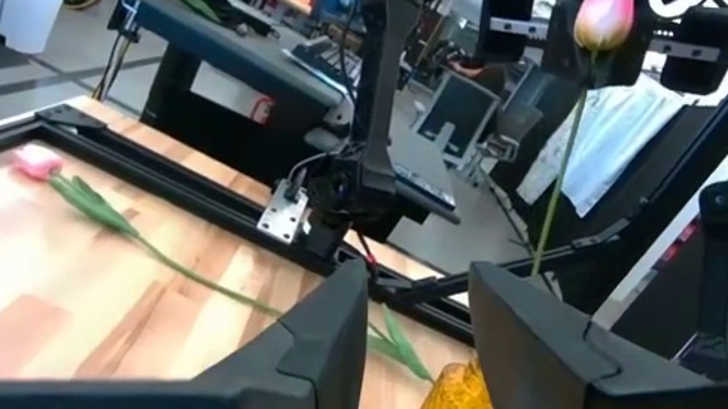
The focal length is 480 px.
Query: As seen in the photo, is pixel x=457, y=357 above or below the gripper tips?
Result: below
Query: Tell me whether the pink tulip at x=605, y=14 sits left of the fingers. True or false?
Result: false
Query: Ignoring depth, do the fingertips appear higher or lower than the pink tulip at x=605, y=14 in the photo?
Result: lower
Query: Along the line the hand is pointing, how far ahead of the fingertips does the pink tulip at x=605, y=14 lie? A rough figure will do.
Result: 9 inches
